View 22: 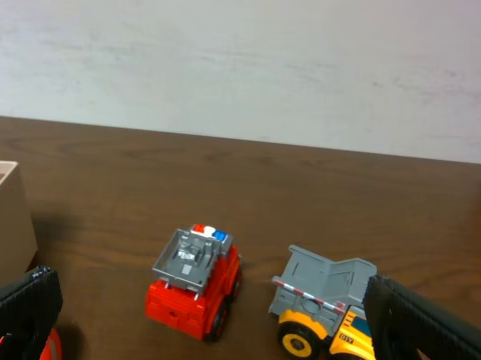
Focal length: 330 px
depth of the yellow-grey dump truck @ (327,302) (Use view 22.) 23.5 centimeters.
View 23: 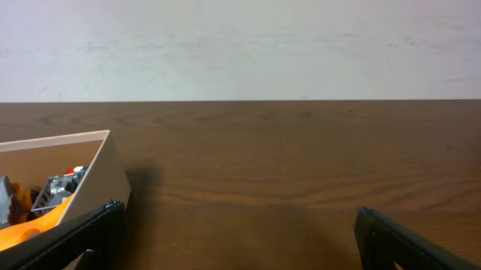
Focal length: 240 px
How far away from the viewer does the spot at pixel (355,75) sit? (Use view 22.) 57.4 centimeters.
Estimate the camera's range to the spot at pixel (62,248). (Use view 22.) 32.0 centimeters.
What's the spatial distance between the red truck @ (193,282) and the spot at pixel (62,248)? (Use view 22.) 18.6 centimeters.
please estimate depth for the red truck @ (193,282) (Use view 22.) 21.5 centimeters.
